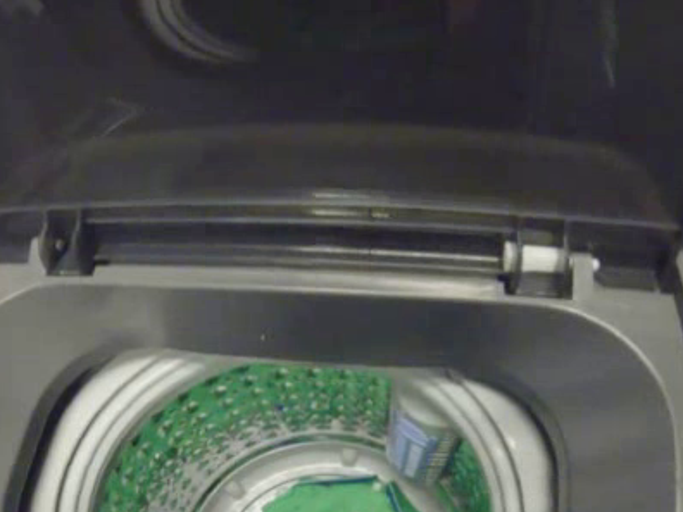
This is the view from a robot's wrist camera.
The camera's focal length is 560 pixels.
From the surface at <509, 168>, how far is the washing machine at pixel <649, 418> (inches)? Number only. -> 5.0
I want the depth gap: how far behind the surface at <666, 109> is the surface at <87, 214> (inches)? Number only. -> 2.9
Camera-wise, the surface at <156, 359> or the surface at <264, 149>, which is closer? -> surface at <264, 149>
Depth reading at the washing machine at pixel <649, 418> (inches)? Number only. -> 7.7
